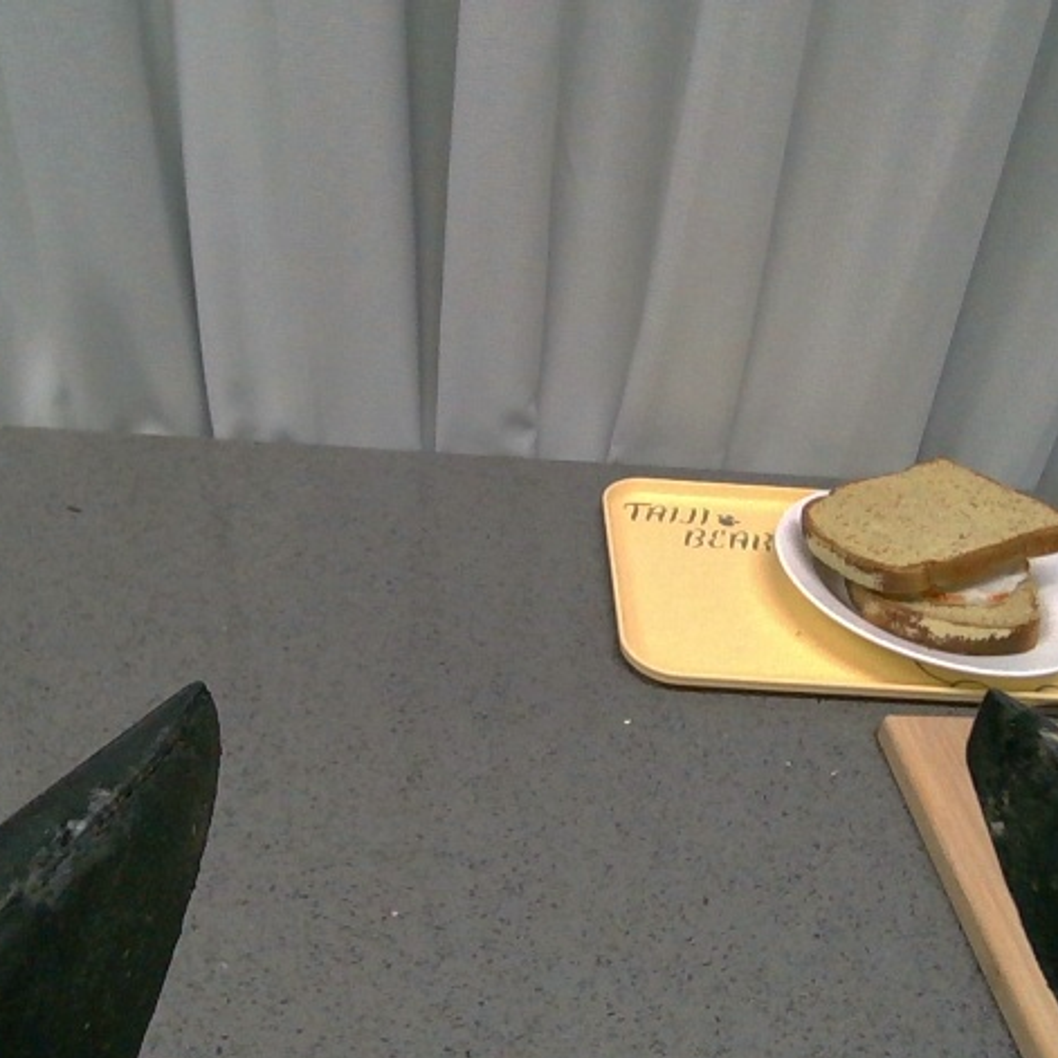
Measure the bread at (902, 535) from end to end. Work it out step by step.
Physical size ≈ 14.9 cm
Opposite edges: (818, 559), (1036, 499)
Apparent size = √((1036 − 818)² + (559 − 499)²) = 226 px
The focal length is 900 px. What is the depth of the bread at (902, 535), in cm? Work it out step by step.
Depth = focal length × physical size / apparent size = 900 × 14.9 / 226 = 59.3 cm
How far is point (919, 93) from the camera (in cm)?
58.7
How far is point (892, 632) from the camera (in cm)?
53.3
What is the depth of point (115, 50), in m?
0.586
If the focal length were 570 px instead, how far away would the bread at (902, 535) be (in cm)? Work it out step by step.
Depth = focal length × physical size / apparent size = 570 × 14.9 / 226 = 37.6 cm
